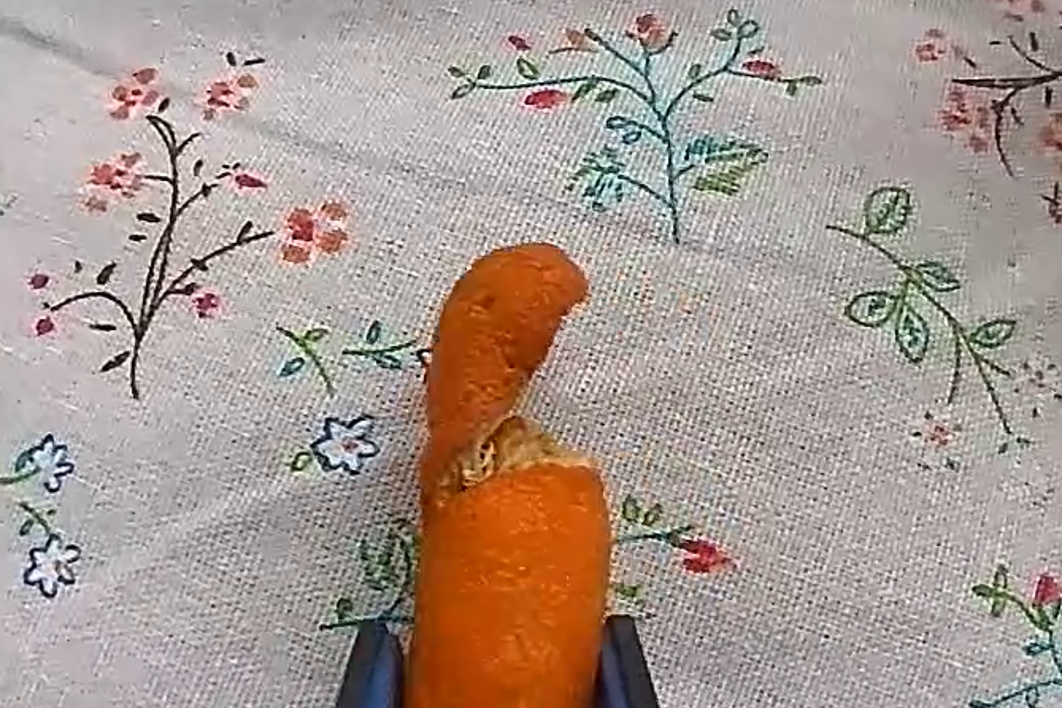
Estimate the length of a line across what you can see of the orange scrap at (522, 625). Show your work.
Actual span ≈ 2.1 cm
Edge pixels: (415, 615), (598, 633)
Apparent span = sqrt((598 - 415)^2 + (633 - 615)^2) = 184 px
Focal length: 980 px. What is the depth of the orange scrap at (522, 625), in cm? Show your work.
Depth = focal length * actual span / apparent span = 980 * 2.1 / 184 = 11.2 cm
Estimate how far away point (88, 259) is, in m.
0.142
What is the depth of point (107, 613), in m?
0.127
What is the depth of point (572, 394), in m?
0.134
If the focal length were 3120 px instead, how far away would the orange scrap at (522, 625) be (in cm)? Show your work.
Depth = focal length * actual span / apparent span = 3120 * 2.1 / 184 = 35.6 cm
